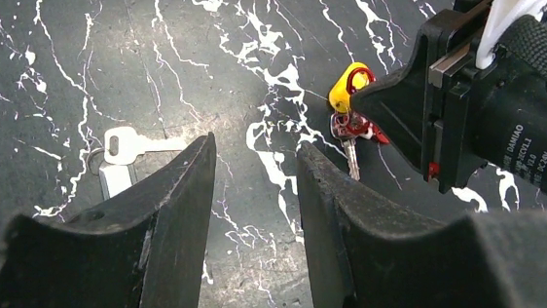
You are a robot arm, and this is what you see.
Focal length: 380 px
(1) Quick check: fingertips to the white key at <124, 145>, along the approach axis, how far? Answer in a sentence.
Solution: The forward offset of the white key at <124, 145> from the gripper's fingertips along the approach axis is 5.7 centimeters.
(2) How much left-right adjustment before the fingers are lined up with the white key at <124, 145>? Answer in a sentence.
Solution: To line the gripper up with the white key at <124, 145>, it needs to move 8.8 centimeters left.
